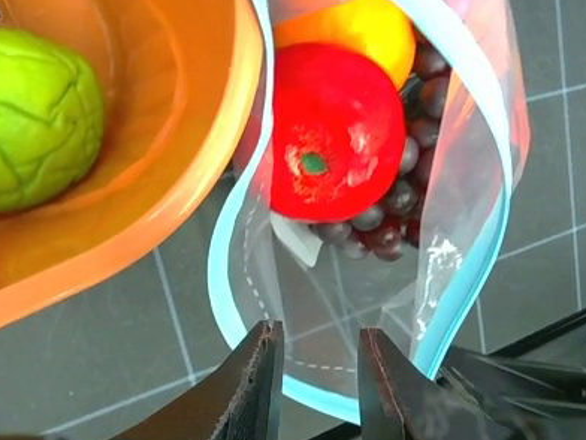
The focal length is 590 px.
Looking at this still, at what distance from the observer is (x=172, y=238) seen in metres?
0.329

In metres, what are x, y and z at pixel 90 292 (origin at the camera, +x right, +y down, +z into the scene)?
(-0.107, 0.039, 0.315)

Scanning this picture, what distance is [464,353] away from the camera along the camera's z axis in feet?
0.903

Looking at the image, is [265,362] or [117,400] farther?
[117,400]

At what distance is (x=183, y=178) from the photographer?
0.157 meters

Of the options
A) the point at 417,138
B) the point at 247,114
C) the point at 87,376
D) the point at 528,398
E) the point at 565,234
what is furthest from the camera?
the point at 565,234

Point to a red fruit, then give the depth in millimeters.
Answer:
[335, 148], 235 millimeters

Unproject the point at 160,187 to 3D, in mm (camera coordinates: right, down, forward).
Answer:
(-36, -9, 164)

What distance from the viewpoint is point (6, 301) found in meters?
0.143

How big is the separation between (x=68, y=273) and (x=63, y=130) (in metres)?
0.094

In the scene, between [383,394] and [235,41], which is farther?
[235,41]

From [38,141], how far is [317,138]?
102mm

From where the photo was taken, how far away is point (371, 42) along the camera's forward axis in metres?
0.276

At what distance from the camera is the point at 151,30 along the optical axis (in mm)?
230

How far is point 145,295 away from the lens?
327 millimetres

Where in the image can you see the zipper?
(503, 187)

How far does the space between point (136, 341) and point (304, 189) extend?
14.8cm

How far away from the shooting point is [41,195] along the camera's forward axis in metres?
0.231

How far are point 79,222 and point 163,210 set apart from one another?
0.189 feet
